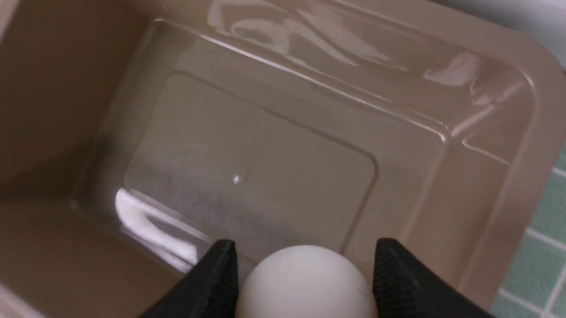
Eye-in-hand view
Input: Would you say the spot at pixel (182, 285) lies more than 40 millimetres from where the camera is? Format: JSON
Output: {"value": true}
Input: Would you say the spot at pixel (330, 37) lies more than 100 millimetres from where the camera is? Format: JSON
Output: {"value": true}
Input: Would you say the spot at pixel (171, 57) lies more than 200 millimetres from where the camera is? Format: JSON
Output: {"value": true}
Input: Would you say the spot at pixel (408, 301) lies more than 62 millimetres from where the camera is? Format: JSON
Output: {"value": true}
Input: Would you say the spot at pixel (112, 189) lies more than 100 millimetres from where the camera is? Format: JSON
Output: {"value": true}
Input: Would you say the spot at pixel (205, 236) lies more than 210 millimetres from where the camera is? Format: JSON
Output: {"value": true}
